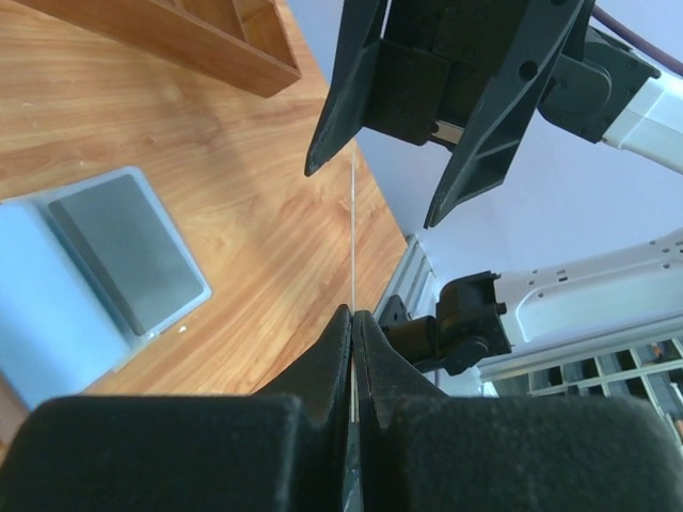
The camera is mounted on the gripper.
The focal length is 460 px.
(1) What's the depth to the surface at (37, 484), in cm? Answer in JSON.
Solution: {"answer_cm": 3.1}
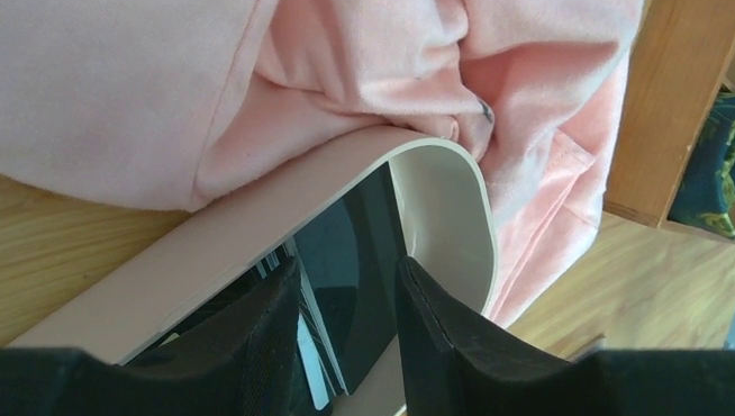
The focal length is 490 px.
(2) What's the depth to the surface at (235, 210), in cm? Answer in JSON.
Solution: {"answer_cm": 13.8}
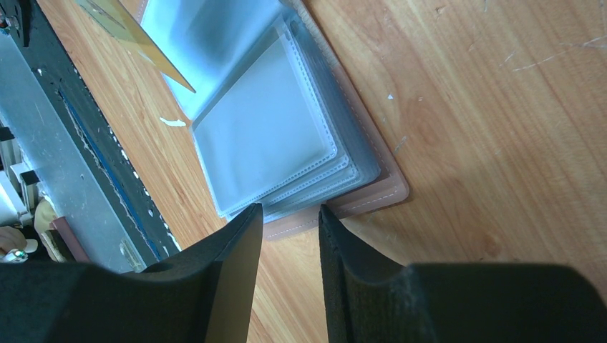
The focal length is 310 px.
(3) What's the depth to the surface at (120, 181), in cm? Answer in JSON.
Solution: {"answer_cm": 33.7}
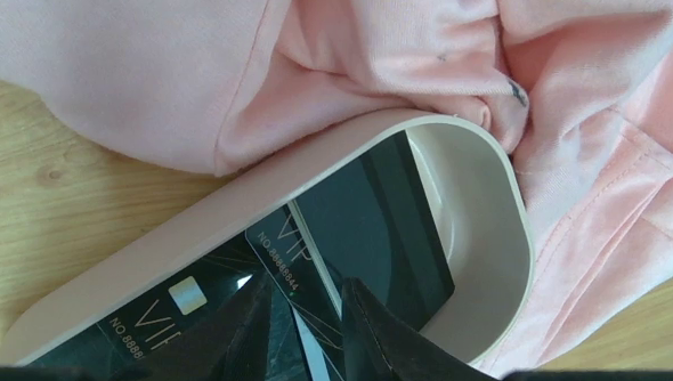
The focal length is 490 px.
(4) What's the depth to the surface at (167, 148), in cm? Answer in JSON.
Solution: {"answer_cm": 14.5}
